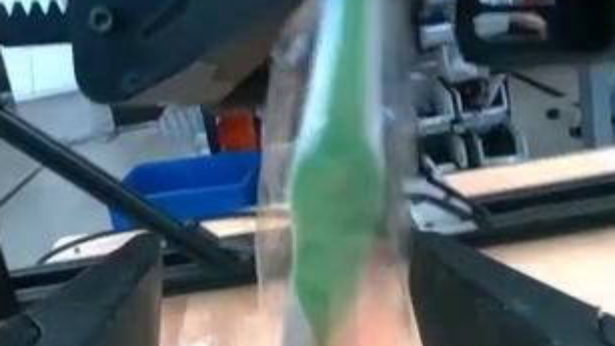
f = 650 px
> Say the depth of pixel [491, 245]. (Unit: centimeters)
57.4
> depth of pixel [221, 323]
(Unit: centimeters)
52.2
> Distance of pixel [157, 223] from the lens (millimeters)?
553
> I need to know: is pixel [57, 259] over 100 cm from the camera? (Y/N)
N
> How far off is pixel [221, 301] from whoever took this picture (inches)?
21.8
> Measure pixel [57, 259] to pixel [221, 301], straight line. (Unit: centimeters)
23.2
